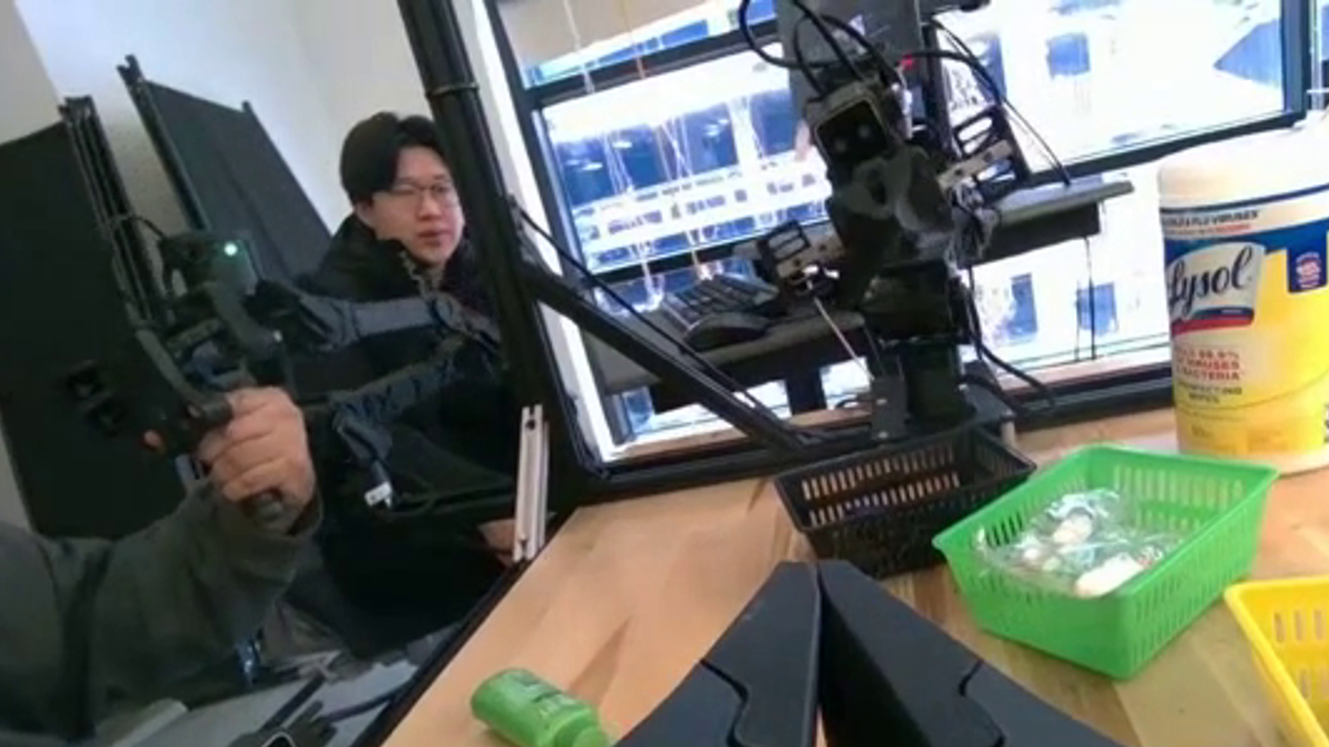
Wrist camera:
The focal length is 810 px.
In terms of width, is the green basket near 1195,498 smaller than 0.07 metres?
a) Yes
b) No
b
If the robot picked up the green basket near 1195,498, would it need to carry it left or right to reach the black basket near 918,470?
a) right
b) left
b
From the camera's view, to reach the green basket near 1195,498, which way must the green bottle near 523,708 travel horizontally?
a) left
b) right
b
